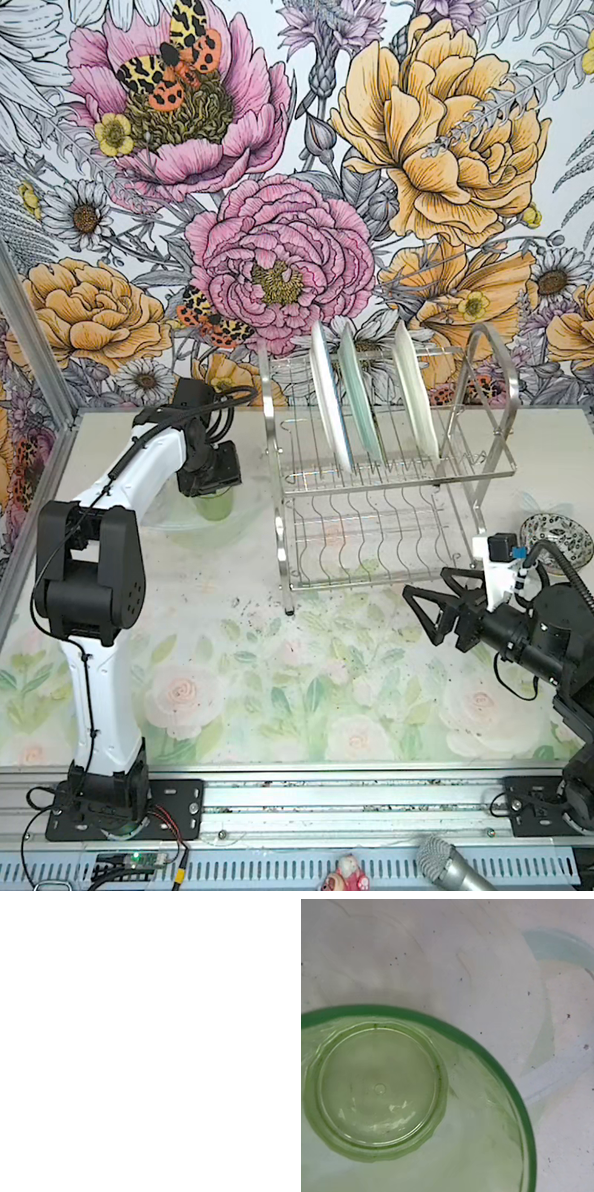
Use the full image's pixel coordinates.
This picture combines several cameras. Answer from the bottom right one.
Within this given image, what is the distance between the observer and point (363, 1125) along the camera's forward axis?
18.0 cm

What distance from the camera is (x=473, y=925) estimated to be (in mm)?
173

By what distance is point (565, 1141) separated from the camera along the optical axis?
7.70 inches

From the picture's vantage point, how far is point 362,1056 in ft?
0.575

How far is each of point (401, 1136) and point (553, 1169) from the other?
85 mm

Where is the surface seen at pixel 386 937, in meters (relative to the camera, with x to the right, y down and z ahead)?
(-0.026, -0.046, 0.169)

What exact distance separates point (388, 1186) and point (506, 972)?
114 mm

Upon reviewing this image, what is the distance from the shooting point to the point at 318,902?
6.46 inches

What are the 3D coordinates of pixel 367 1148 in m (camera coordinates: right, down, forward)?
(-0.036, 0.045, 0.181)

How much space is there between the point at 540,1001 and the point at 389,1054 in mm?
78

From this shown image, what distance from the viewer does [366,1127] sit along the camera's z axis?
180 mm

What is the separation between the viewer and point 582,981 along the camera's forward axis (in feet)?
0.604

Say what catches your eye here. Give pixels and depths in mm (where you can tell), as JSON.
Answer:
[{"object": "pale glass bowl", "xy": [446, 950]}, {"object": "green tumbler", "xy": [347, 1173], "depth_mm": 182}]

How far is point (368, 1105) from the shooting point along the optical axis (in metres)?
0.179
